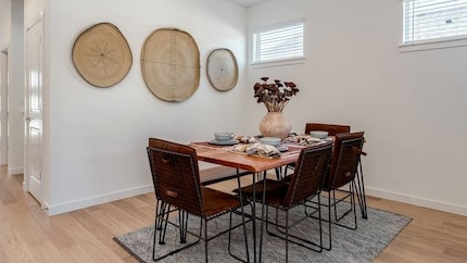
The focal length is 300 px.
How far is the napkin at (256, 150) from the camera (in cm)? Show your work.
Edges: (233, 146), (280, 152)
Actual span ≈ 31.9 cm
Span in the image = √((280 - 233)² + (152 - 146)²) = 47 px
Distance = focal length × actual span / span in the image = 300 × 31.9 / 47 = 203.6 cm
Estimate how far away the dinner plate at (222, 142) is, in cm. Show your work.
Edges: (208, 142), (237, 142)
Actual span ≈ 24.4 cm
Span in the image = 237 - 208 = 29 px
Distance = focal length × actual span / span in the image = 300 × 24.4 / 29 = 252.4 cm
